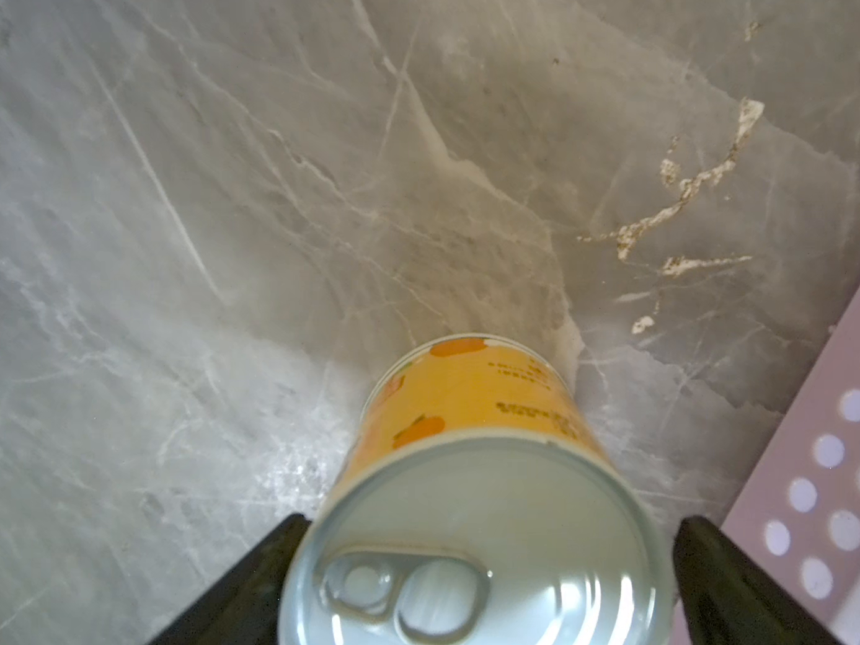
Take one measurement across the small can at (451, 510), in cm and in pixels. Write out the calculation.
True size ≈ 6.0 cm
Edges: (322, 510), (645, 510)
Size in pixels = 645 - 322 = 323 px
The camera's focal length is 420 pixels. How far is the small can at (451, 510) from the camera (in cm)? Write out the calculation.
Distance = focal length · true size / size in pixels = 420 · 6.0 / 323 = 7.8 cm
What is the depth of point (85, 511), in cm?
13.1
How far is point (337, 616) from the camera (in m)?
0.08
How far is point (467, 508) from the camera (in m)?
0.08
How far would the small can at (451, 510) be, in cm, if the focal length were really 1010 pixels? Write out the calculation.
Distance = focal length · true size / size in pixels = 1010 · 6.0 / 323 = 18.8 cm
